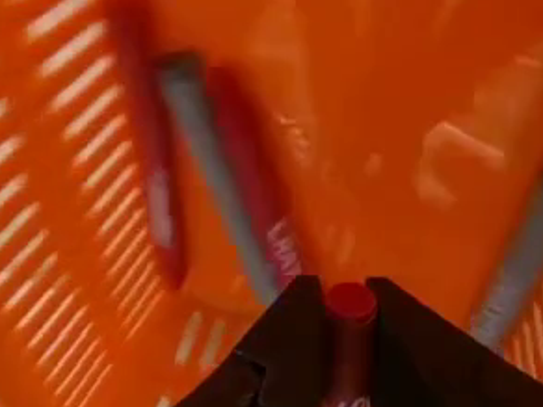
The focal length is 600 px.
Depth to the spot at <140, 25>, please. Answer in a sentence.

The depth is 16.1 cm.

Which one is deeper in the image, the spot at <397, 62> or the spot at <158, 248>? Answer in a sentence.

It's the spot at <158, 248>.

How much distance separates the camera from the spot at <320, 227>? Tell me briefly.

Around 16.5 cm.

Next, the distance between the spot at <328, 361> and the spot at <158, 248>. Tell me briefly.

Straight line: 9.3 cm.

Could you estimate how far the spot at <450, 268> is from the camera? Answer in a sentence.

It's roughly 16.2 cm from the lens.

